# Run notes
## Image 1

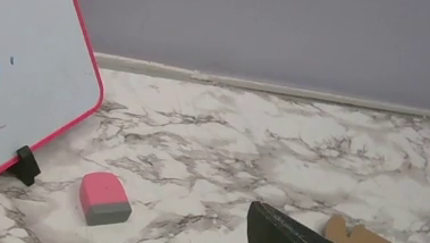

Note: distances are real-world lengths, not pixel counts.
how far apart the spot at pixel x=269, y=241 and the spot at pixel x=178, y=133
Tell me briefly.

49.8 cm

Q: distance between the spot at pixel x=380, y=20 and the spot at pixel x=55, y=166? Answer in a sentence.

It comes to 52.7 cm.

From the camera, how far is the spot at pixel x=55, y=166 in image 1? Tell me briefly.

50.2 cm.

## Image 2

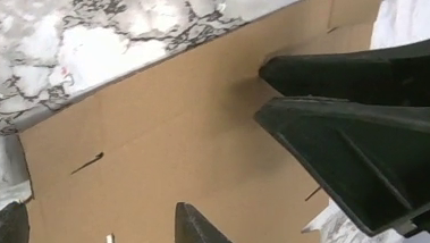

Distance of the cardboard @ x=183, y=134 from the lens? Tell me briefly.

Approximately 23.8 cm.

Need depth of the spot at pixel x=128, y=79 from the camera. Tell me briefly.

Looks like 19.5 cm.

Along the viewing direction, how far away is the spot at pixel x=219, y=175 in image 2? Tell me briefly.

Looks like 27.8 cm.

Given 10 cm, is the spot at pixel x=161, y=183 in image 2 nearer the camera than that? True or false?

false

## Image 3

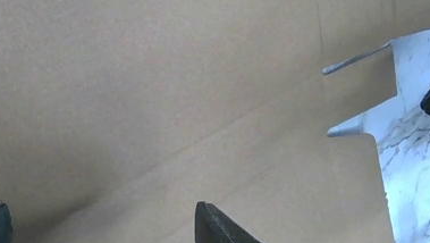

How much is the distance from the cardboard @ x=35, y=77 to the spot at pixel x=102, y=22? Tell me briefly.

About 2.8 cm.

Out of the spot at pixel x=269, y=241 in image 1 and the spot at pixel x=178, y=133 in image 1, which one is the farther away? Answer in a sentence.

The spot at pixel x=178, y=133 in image 1 is further.

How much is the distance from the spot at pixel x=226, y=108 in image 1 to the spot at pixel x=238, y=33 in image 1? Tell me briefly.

approx 10.9 cm

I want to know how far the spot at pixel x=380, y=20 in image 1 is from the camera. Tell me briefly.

Estimated at 78.0 cm.

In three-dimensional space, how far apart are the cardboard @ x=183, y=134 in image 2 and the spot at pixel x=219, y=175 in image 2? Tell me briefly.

Straight line: 5.0 cm.

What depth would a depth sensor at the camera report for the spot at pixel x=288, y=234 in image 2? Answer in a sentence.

It's 39.2 cm away.

